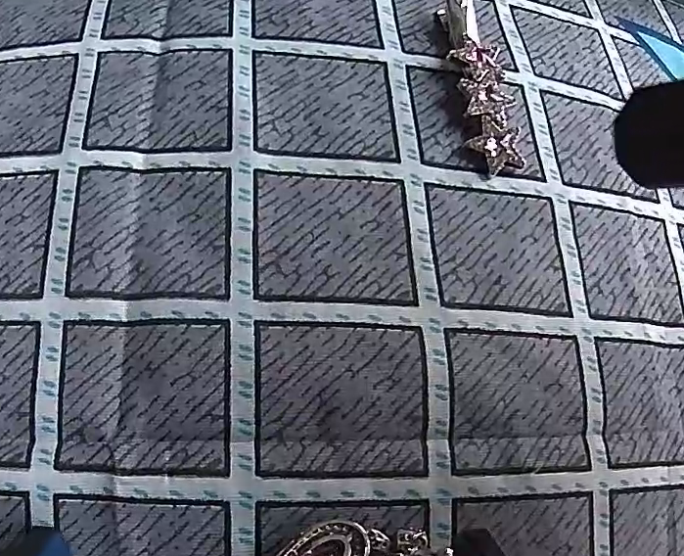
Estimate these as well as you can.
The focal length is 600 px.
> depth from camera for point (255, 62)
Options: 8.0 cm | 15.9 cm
15.9 cm
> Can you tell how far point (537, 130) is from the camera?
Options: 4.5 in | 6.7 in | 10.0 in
6.7 in
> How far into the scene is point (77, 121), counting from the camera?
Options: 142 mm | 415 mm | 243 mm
142 mm
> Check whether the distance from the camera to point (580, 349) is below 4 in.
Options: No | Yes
No
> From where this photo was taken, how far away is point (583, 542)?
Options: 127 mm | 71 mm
127 mm
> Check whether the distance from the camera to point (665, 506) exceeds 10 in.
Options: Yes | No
No
